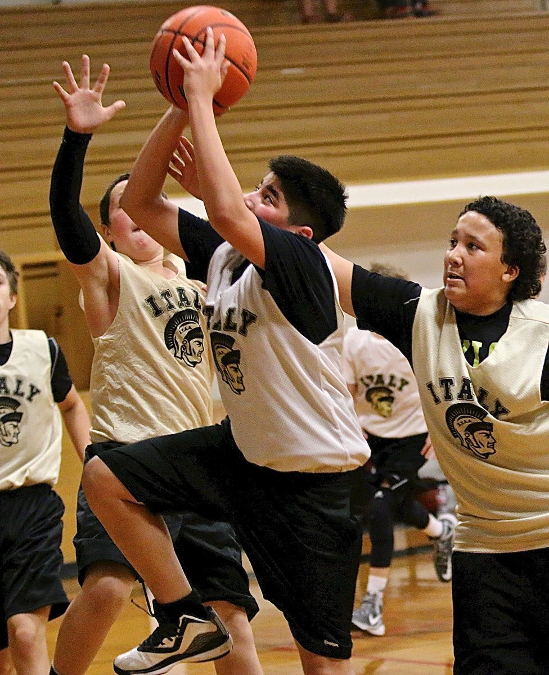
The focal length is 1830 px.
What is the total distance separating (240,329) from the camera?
4773mm

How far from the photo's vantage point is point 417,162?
16156 millimetres

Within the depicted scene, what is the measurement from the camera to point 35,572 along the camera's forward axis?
673cm

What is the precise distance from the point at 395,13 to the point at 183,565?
13.9 metres

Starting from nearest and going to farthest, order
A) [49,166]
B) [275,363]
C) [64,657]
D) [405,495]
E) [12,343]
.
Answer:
[275,363]
[64,657]
[12,343]
[405,495]
[49,166]

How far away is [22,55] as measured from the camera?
1681cm

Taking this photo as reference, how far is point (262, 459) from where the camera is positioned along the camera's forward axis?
479 cm

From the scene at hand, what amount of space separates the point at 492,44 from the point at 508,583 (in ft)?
47.3

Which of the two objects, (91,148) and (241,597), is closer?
(241,597)

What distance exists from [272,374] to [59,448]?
2623 mm

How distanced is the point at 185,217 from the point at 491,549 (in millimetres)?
1297

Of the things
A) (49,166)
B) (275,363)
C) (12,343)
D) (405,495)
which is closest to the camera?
(275,363)

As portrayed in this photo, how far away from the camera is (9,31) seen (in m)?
17.3

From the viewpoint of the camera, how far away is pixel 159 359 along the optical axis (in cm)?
616

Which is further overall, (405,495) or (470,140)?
(470,140)

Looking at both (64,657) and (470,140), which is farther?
(470,140)

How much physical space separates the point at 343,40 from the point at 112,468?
1375cm

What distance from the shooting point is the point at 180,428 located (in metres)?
6.16

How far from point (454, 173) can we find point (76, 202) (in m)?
10.9

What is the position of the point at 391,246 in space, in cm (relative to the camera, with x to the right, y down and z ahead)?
(101, -79, 1590)

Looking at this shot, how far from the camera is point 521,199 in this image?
614 inches

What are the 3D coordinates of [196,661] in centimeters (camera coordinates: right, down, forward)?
(-21, 86, 486)

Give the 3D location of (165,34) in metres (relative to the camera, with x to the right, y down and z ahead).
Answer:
(-0.29, -0.81, 4.92)
